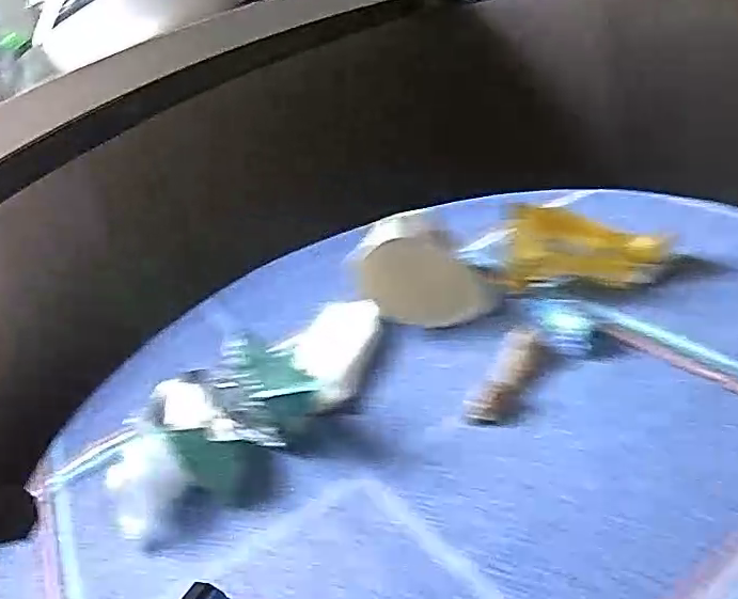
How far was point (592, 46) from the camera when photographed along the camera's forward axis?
3.434ft

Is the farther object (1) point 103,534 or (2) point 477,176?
(2) point 477,176

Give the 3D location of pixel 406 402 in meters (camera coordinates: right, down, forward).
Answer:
(0.019, 0.053, 0.340)

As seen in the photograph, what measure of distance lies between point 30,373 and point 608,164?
987 mm

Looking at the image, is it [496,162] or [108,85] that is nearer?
[108,85]

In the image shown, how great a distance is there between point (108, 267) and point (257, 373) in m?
0.427

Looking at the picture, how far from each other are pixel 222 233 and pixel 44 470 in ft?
1.474

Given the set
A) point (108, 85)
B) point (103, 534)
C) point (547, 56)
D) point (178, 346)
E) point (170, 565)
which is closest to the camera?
point (170, 565)

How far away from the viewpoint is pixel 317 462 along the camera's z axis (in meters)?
0.318

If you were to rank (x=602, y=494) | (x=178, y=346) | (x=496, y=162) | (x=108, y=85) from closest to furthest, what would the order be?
1. (x=602, y=494)
2. (x=178, y=346)
3. (x=108, y=85)
4. (x=496, y=162)

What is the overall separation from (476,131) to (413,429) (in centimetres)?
102.5

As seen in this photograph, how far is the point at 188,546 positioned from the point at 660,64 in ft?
3.424

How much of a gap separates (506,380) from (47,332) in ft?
1.638

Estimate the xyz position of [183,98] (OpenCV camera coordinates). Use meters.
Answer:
(-0.229, -0.244, 0.746)

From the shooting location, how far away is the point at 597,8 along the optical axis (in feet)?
3.305

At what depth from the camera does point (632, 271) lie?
373mm

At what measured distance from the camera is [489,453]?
0.937 ft

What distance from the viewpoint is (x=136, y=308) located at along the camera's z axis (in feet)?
2.314

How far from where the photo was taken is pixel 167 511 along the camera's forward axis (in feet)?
1.051

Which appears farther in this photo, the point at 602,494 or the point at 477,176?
the point at 477,176

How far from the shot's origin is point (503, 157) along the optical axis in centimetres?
124.0

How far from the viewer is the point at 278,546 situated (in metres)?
0.274

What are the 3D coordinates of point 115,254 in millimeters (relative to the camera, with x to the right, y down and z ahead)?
(-278, -57, 682)
